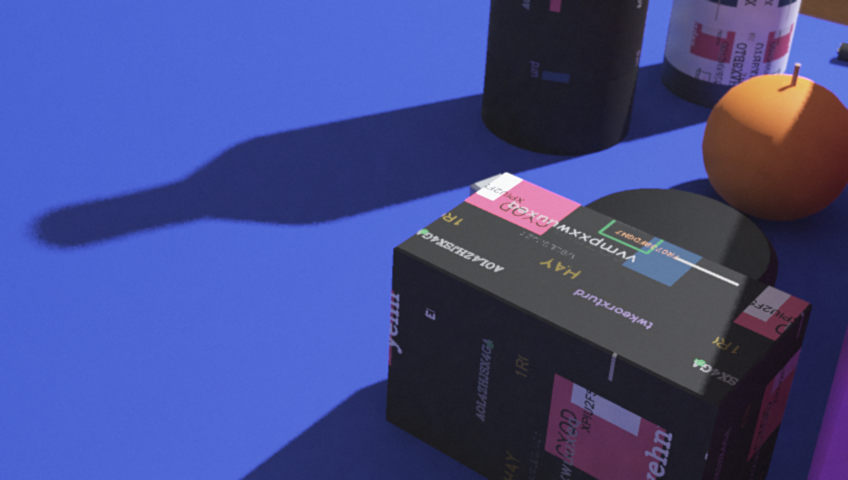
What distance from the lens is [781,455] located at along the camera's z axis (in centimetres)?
46.9

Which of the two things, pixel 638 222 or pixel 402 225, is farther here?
pixel 402 225

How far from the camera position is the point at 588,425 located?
1.342 feet

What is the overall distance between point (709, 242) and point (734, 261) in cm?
1.5

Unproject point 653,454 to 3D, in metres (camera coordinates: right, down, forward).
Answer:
(0.070, 0.065, 0.397)

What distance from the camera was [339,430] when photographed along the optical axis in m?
0.47

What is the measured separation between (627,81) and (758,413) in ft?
0.83

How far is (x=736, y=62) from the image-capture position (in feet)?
2.20

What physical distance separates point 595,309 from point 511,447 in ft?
0.20

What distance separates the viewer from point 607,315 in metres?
0.41

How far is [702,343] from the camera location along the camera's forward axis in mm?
396

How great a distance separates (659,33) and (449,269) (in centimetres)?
38.6

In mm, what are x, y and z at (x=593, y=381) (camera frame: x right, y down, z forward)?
(52, 43, 400)

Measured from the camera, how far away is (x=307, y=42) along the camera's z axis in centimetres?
72.9

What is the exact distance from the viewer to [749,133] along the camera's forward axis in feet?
1.85

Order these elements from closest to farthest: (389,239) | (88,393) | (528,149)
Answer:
(88,393)
(389,239)
(528,149)

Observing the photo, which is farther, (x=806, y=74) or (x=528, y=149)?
(x=806, y=74)
